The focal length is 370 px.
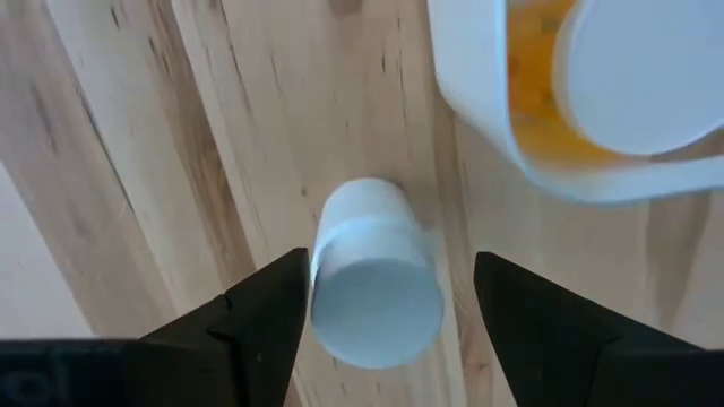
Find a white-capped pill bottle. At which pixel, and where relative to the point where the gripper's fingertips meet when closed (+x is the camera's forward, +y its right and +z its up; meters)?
[373, 277], offset (-0.017, -0.008, 0.001)

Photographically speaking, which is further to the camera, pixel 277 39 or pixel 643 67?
pixel 277 39

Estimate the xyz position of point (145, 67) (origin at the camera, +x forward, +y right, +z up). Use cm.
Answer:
(14.1, -8.5, 5.4)

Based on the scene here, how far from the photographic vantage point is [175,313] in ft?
0.574

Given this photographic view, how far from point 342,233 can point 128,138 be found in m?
0.105

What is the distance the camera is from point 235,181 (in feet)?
0.510

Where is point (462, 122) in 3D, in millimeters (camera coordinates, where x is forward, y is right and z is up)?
(151, 40, 35)

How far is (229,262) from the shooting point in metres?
0.167

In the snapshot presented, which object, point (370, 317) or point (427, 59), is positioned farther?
point (427, 59)

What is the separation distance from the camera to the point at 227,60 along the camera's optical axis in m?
0.141

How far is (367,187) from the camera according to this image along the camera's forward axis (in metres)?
0.146

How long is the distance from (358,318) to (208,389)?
0.046m

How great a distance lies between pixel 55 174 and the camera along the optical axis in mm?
152

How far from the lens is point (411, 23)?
0.455 feet

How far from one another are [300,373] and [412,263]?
0.419 feet

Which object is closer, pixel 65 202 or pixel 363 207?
pixel 363 207

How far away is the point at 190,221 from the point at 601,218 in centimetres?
18.4

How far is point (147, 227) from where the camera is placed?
161mm
